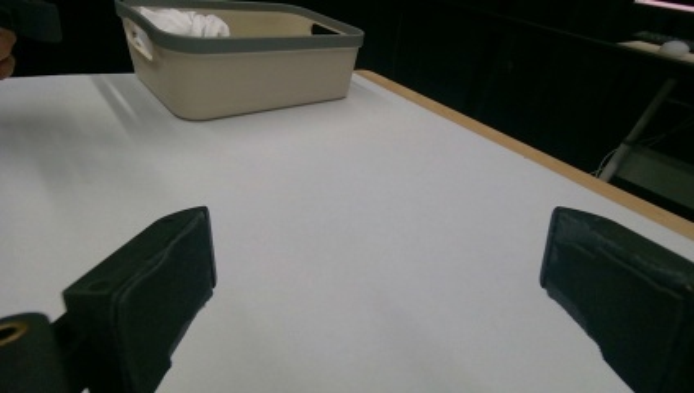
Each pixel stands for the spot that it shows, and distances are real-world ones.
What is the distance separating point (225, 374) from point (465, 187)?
27.8 centimetres

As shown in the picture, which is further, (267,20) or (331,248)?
(267,20)

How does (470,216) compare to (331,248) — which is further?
(470,216)

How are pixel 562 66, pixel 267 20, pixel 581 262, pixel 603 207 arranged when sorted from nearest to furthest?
1. pixel 581 262
2. pixel 603 207
3. pixel 267 20
4. pixel 562 66

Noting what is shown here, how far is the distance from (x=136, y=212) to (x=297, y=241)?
0.388ft

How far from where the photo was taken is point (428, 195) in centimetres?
33.7

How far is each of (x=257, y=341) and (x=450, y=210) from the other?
204mm

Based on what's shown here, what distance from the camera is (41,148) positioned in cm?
30.2

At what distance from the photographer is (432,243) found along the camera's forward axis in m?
0.278

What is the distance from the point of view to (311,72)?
0.445 metres

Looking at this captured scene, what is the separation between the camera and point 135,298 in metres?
0.060

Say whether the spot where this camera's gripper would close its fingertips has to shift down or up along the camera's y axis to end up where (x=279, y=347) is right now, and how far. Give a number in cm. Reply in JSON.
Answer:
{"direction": "down", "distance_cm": 7.4}

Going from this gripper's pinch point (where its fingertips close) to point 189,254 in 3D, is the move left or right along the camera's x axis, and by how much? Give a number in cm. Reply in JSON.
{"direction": "left", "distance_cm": 4.4}

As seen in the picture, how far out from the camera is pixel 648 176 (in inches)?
56.33

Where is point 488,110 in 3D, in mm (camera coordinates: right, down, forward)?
(646, -390, 1613)

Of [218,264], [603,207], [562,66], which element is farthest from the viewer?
[562,66]

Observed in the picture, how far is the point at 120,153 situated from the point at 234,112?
0.132 meters

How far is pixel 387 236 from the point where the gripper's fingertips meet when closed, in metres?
0.166

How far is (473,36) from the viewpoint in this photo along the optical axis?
145.0 centimetres

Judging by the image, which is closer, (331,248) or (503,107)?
(331,248)

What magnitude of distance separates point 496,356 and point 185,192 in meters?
0.248

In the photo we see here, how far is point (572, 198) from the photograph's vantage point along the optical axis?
376 mm

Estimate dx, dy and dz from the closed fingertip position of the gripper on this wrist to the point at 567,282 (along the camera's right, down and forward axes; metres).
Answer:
(0.043, 0.014, -0.030)

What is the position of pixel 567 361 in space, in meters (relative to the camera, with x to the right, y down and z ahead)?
(0.131, 0.098, 0.209)

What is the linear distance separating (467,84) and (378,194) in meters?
1.428

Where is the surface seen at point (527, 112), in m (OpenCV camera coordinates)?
(0.810, -0.376, 1.581)

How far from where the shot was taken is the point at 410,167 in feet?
1.234
